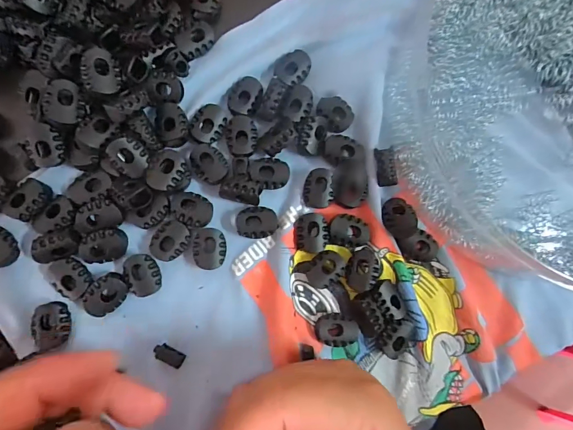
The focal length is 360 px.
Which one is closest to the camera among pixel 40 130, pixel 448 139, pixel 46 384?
pixel 46 384

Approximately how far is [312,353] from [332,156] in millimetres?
106

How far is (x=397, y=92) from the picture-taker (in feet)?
0.69

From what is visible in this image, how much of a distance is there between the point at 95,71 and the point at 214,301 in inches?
4.99

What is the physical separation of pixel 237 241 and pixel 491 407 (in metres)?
1.16

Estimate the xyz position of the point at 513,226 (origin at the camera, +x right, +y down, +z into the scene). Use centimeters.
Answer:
(12.6, 0.6, 20.1)

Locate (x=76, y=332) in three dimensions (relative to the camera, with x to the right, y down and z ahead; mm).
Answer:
(-106, 59, 183)

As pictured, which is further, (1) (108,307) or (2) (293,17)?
(2) (293,17)

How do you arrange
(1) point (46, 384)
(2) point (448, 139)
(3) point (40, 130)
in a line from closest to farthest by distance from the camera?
(1) point (46, 384), (3) point (40, 130), (2) point (448, 139)

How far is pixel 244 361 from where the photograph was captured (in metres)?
0.18

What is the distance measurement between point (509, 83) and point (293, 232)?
15.0 cm

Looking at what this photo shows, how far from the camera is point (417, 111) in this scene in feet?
0.67

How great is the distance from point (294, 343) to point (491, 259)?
12.0 cm

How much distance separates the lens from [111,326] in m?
0.19

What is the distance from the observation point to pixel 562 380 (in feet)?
2.65

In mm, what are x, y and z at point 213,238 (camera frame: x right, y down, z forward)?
(-38, 12, 188)

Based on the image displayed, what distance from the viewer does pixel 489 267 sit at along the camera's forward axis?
20.5 centimetres

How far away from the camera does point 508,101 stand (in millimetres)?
205

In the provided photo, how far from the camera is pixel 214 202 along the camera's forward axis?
0.20m

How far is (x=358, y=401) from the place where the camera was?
13.0 centimetres

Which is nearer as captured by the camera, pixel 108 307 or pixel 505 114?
pixel 108 307
